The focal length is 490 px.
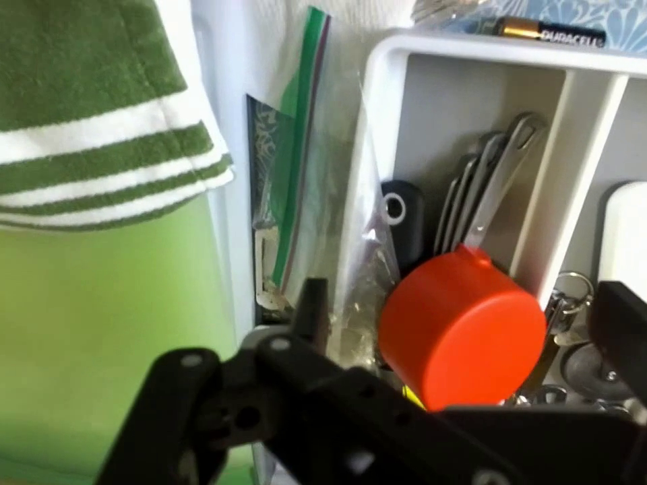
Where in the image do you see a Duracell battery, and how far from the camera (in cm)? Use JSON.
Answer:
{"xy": [550, 31], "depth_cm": 23.0}

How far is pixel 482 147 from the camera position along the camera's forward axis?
0.27m

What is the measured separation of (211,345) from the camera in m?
0.34

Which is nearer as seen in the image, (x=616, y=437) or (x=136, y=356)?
(x=616, y=437)

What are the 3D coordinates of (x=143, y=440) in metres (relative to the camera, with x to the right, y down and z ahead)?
(-0.031, 0.034, 0.088)

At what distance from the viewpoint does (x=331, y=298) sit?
0.30 meters

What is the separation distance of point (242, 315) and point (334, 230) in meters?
0.10

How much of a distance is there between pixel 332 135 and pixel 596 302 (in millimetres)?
155

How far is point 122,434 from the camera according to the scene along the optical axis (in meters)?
0.09

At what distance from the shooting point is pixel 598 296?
150mm

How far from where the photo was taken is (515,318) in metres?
0.26

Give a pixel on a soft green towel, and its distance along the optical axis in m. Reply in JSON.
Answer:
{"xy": [50, 60], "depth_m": 0.183}

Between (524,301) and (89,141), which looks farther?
(524,301)

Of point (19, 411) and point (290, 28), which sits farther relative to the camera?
point (19, 411)

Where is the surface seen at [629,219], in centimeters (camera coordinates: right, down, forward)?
(17.1, -1.3, 26.3)

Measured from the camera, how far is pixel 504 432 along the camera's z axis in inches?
3.44

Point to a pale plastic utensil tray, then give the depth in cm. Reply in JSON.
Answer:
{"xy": [468, 50], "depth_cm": 21.6}

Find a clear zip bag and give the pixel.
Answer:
[293, 181]

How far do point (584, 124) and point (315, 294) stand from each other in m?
0.18

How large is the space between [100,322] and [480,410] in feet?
0.99

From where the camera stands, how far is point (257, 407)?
4.54 inches

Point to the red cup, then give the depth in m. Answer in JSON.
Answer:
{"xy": [463, 331], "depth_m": 0.247}
